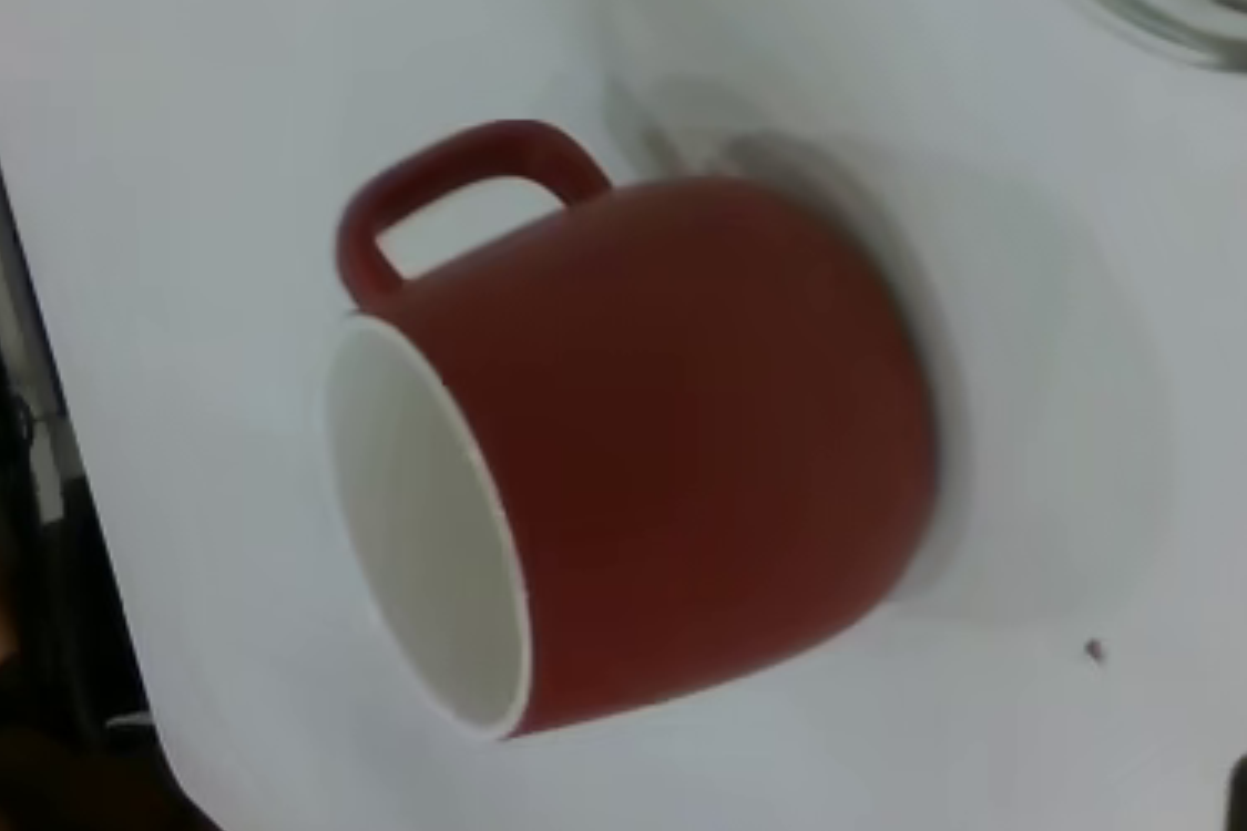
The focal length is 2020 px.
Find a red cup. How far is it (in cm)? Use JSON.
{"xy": [636, 430], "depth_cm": 32.8}
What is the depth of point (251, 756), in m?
0.845
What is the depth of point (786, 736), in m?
0.448
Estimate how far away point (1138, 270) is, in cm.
30.9
